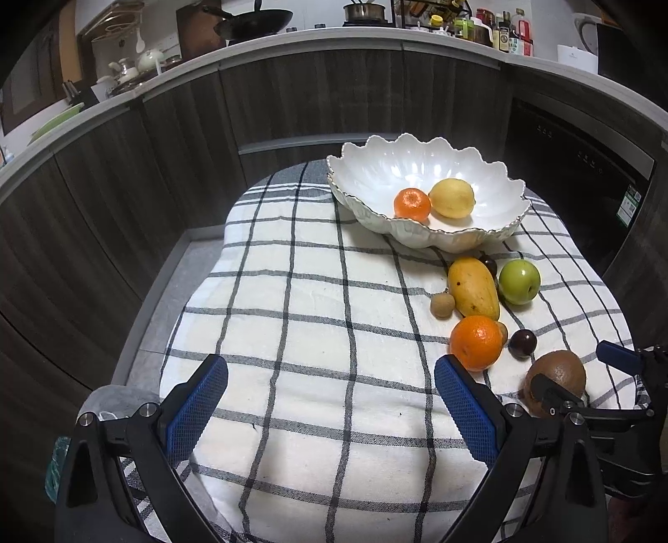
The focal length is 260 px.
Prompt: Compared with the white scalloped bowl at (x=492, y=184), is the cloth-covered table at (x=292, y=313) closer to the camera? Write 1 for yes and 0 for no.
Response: 1

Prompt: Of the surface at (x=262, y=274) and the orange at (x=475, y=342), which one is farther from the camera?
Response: The surface at (x=262, y=274).

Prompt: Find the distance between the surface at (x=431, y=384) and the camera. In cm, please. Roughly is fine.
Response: Around 18 cm.

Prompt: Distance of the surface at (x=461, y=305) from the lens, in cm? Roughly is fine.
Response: Around 21 cm.

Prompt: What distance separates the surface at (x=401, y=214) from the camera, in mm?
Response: Around 297 mm.

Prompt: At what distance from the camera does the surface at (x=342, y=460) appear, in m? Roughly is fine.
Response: Around 0.15 m.

